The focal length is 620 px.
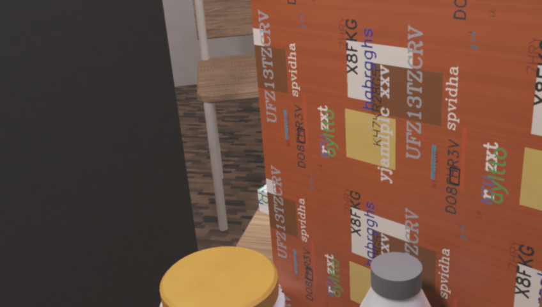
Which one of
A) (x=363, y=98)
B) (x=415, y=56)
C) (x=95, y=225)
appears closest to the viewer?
(x=415, y=56)

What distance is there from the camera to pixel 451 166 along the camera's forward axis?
356 millimetres

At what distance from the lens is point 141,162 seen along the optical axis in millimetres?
1137

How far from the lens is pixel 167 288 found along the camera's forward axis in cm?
38.5

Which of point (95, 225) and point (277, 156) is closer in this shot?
point (277, 156)

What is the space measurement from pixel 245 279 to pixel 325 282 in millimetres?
99

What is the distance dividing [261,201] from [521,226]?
356 millimetres

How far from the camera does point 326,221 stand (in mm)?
443

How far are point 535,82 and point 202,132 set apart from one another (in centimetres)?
253.1

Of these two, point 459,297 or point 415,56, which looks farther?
point 459,297

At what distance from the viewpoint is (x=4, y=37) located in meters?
0.776

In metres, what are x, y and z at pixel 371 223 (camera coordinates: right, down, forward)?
(0.067, 0.046, 0.414)

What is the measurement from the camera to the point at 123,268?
108.7 centimetres

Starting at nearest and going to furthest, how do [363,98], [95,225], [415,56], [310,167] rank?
1. [415,56]
2. [363,98]
3. [310,167]
4. [95,225]

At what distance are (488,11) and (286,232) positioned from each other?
0.766 ft

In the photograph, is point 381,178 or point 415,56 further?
point 381,178

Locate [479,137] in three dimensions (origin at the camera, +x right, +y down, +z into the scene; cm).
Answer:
(11.3, -0.8, 33.8)

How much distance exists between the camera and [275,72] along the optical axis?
42.6cm

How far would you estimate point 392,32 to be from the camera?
352 mm

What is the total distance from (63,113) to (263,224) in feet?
1.340

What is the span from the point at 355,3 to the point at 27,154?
1.973 ft

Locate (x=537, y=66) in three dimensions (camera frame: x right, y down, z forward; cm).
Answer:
(13.0, -4.2, 30.3)

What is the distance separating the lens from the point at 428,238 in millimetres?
386
